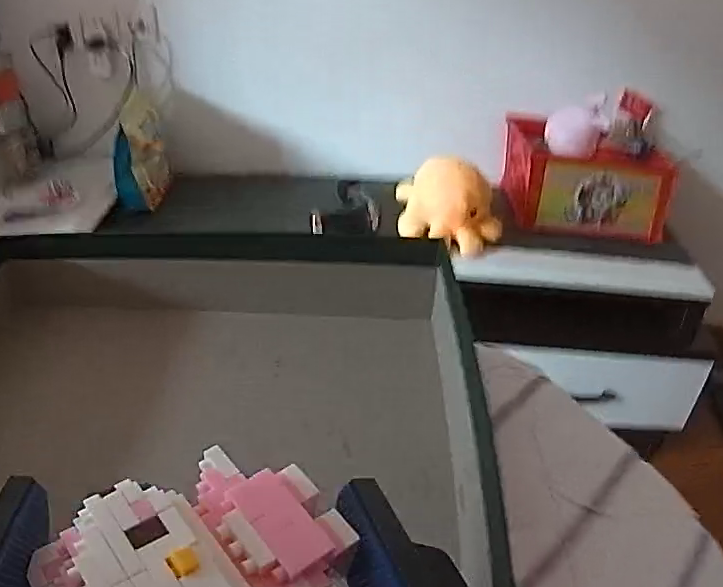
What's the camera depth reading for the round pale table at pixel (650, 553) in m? About 0.245 meters
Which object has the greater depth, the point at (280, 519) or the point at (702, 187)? The point at (702, 187)
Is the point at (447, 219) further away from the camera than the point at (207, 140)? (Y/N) N
